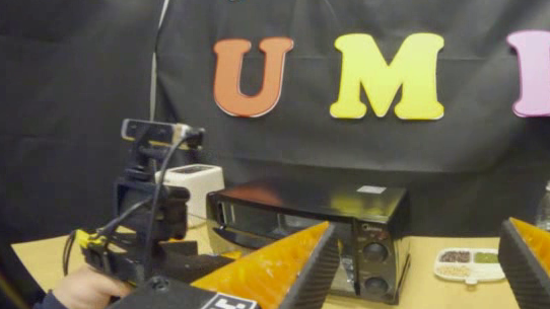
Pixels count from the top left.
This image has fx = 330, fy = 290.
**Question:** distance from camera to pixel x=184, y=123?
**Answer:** About 127.4 cm.

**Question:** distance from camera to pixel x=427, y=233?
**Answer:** About 87.9 cm.

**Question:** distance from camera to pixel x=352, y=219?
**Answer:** About 48.7 cm.

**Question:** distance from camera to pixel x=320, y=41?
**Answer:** About 102.1 cm.

